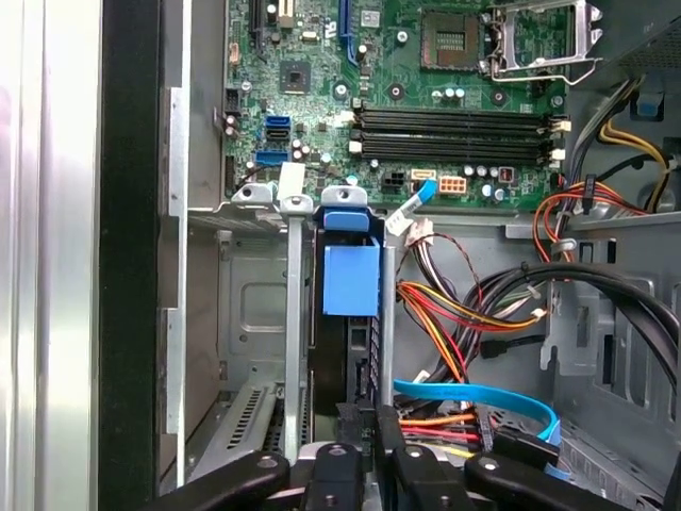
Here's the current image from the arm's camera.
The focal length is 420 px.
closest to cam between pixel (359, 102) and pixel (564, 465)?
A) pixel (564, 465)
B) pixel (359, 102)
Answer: A
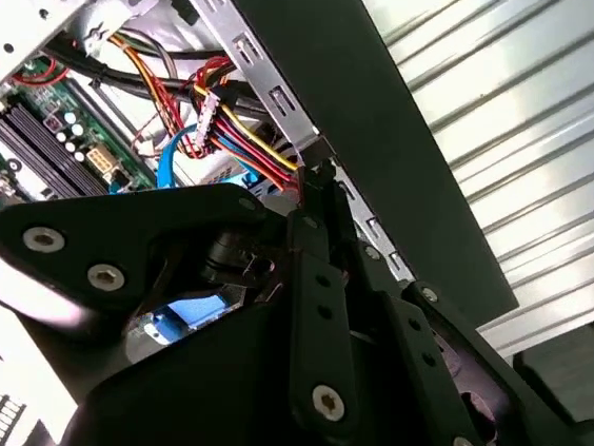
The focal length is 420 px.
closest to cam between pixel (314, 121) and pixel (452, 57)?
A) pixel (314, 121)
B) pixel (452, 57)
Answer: A
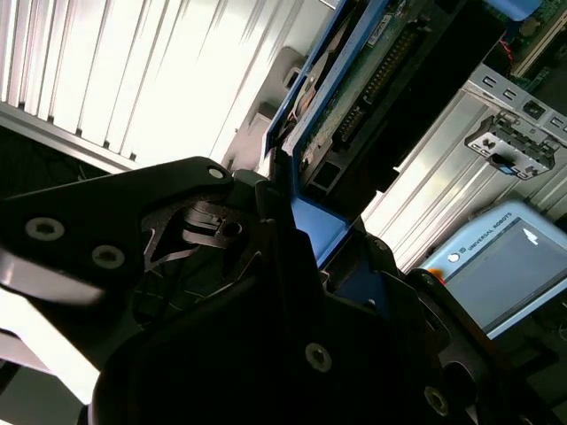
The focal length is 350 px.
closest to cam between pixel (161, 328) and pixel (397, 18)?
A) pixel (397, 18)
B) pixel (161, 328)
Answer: B
